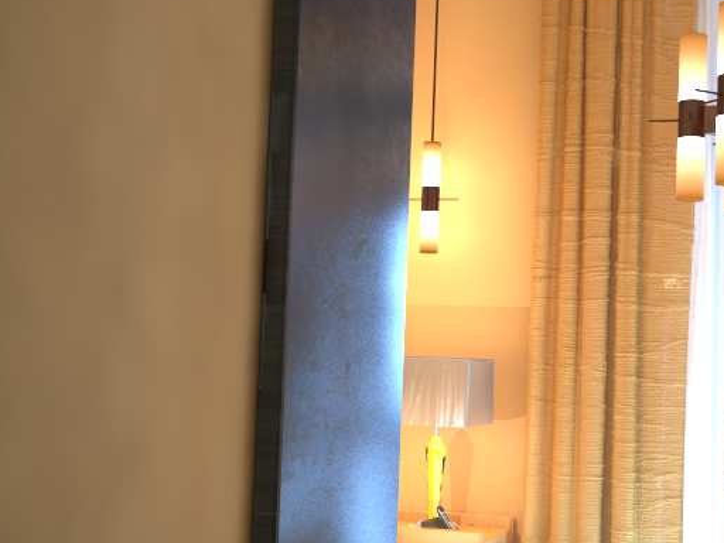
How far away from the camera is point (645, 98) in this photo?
18.9 ft

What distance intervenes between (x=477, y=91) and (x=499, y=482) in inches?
75.5

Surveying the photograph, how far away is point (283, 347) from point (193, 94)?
400mm

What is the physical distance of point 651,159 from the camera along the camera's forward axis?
225 inches

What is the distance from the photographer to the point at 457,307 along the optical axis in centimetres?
612

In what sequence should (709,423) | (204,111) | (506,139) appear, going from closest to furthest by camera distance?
1. (204,111)
2. (709,423)
3. (506,139)

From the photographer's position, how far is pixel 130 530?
148 cm

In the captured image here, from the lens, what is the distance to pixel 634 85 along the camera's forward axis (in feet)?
18.8

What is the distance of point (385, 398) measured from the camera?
7.41ft

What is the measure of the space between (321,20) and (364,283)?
18.0 inches

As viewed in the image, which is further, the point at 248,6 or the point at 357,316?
the point at 357,316

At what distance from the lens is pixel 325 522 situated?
198 centimetres

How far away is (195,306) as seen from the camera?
5.37ft

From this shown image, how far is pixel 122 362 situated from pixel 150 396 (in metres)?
0.08

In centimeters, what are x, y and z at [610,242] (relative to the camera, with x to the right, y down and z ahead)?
(114, -13, 573)

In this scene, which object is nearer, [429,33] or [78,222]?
[78,222]

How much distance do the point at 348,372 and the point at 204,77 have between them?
0.62 m

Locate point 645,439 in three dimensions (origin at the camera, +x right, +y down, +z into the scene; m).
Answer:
(1.29, 0.76, 5.64)

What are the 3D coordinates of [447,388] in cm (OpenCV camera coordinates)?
(37, 50, 539)

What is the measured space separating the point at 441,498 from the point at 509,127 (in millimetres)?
1837

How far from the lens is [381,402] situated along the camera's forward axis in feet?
7.33

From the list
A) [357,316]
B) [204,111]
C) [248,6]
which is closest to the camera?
[204,111]

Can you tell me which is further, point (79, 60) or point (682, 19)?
point (682, 19)
